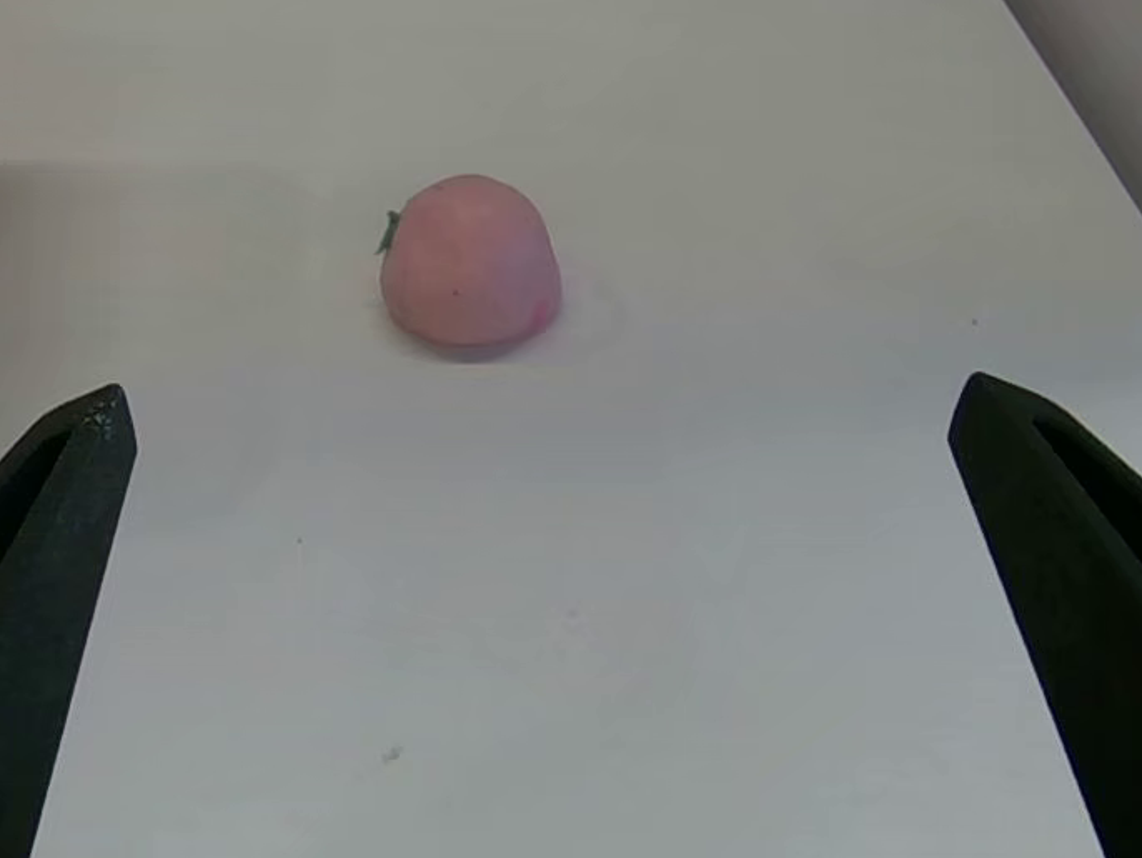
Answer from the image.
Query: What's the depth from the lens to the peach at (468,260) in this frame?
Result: 38.7 cm
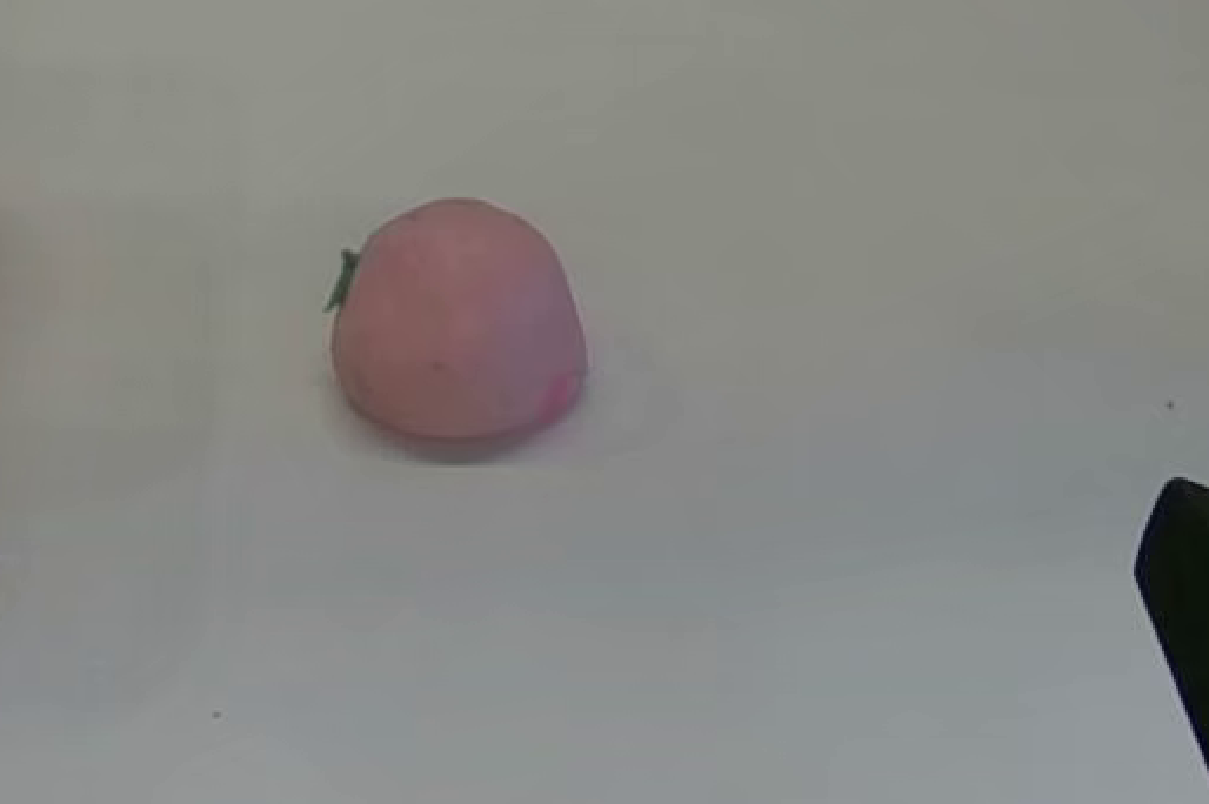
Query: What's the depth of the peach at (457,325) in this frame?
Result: 38.7 cm
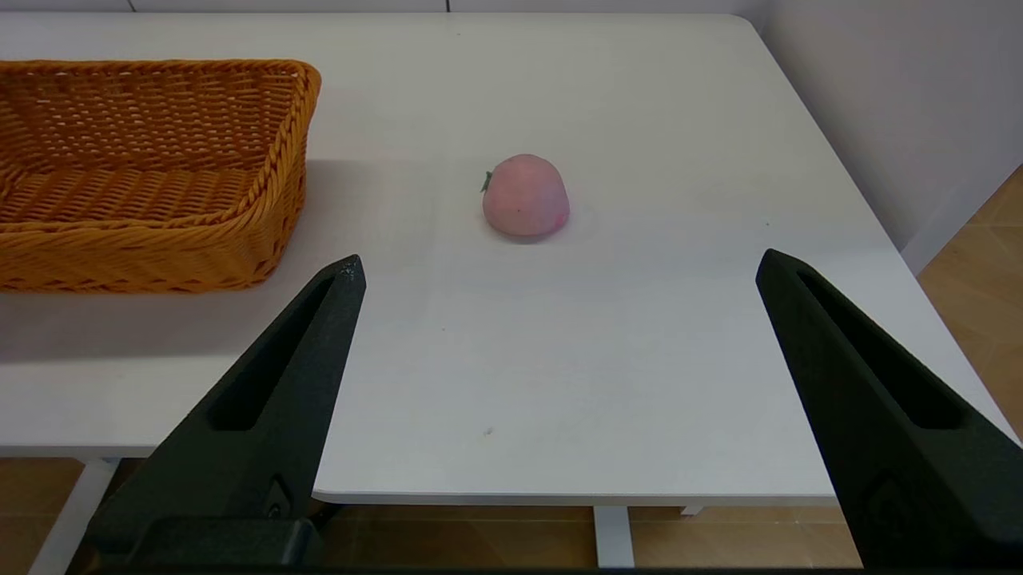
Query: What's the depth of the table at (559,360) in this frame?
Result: 34.1 cm
